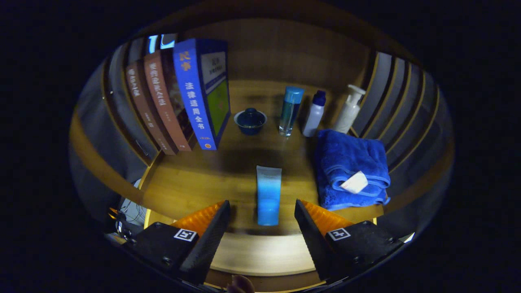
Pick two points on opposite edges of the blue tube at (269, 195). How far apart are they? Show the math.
True size ≈ 3.6 cm
Opposite edges: (256, 195), (280, 196)
Size in pixels = √((280 − 256)² + (196 − 195)²) = 24 px
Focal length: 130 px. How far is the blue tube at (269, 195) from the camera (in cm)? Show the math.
Depth = focal length × true size ÷ size in pixels = 130 × 3.6 ÷ 24 = 19.5 cm
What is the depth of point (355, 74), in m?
0.234
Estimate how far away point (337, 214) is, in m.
0.190
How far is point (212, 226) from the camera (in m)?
0.085
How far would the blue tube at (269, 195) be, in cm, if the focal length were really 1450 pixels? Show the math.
Depth = focal length × true size ÷ size in pixels = 1450 × 3.6 ÷ 24 = 217.5 cm
